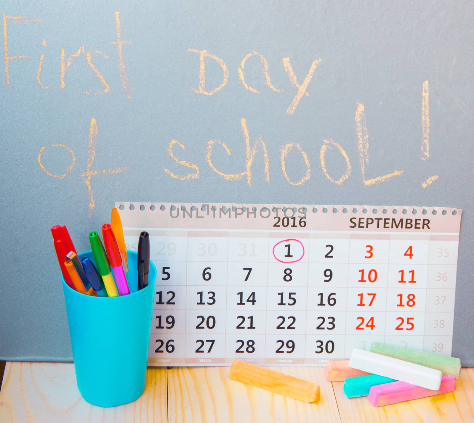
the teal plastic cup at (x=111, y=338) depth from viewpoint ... 53.8 centimeters.
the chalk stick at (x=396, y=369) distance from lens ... 57.2 centimeters.
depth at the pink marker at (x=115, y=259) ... 53.4 centimeters.
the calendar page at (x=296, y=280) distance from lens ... 60.0 centimeters.
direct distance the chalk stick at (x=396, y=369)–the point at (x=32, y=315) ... 31.1 centimeters.
